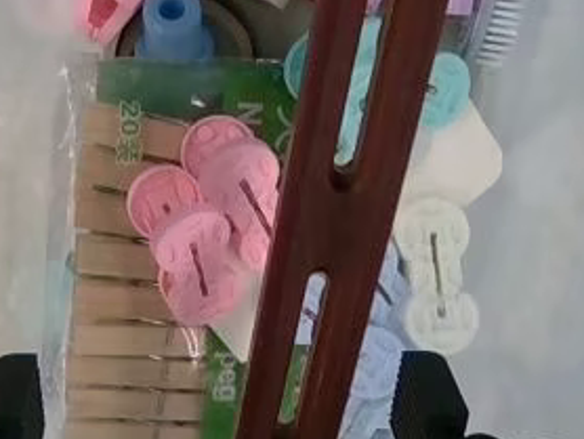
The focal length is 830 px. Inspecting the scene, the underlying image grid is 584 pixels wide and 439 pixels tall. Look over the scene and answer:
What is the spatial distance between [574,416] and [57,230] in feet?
0.724

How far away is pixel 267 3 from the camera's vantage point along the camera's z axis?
0.287 m

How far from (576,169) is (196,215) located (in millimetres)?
143

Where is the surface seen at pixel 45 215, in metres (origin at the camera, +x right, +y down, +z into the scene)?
(-0.092, -0.002, 0.299)

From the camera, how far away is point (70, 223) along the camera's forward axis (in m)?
0.297

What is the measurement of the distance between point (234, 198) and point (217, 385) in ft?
0.252

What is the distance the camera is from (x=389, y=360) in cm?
29.7

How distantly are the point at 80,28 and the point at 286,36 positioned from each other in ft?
0.234

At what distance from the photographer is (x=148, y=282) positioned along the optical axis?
0.971 feet

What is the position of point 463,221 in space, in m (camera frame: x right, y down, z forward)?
(0.059, 0.001, 0.304)

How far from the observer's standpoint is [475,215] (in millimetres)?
322

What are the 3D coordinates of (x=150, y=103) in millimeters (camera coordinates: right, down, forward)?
(-49, -40, 284)

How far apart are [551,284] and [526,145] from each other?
0.056 meters

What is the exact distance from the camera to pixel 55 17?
281mm

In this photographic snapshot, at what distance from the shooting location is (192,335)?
0.983ft

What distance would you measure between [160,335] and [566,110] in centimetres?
16.5

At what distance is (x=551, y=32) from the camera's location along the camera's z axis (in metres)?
0.306

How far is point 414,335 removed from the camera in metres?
0.298
